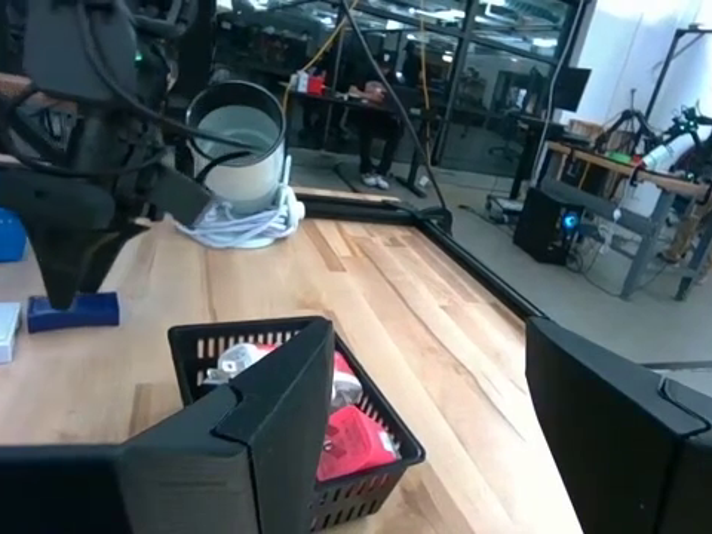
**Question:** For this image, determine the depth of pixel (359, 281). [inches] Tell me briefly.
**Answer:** From the viewpoint of this photo, pixel (359, 281) is 23.2in away.

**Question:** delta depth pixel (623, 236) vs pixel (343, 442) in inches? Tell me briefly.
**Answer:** Subtracting the depth of pixel (343, 442) from that of pixel (623, 236) gives 111.1in.

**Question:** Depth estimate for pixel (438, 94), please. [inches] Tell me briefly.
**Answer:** The range from the camera to pixel (438, 94) is 156.5in.

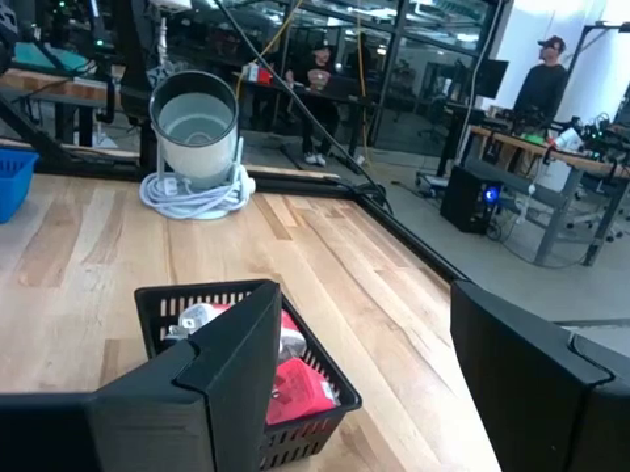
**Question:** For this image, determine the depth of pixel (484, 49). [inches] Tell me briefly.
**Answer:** From the viewpoint of this photo, pixel (484, 49) is 152.7in away.

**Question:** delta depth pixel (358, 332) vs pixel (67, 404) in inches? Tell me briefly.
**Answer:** Subtracting the depth of pixel (67, 404) from that of pixel (358, 332) gives 15.3in.

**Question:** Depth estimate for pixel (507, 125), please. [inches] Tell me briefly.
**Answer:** The range from the camera to pixel (507, 125) is 129.3in.

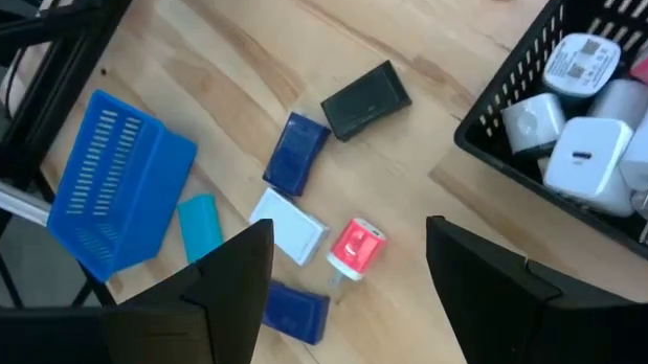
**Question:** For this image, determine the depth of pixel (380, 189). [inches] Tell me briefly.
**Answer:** From the viewpoint of this photo, pixel (380, 189) is 10.2in away.

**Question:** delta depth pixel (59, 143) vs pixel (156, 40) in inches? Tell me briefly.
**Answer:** Subtracting the depth of pixel (156, 40) from that of pixel (59, 143) gives 2.7in.

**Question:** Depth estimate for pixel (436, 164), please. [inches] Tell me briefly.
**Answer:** The range from the camera to pixel (436, 164) is 9.6in.

